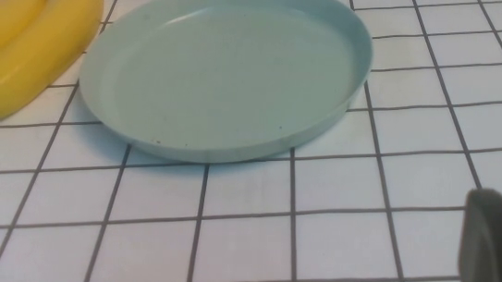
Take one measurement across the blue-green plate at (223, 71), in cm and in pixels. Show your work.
Physical size ~ 19.4 cm
Edges: (80, 86), (372, 59)
Size in the image = sqrt((372 - 80)**2 + (86 - 59)**2) = 293 px
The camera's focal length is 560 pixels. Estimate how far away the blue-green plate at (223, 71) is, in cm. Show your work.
Depth = focal length * physical size / size in the image = 560 * 19.4 / 293 = 37.1 cm
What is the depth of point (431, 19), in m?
0.451
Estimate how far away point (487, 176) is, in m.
0.315
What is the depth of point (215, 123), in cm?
35.7
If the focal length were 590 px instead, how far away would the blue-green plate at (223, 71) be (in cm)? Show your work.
Depth = focal length * physical size / size in the image = 590 * 19.4 / 293 = 39.1 cm
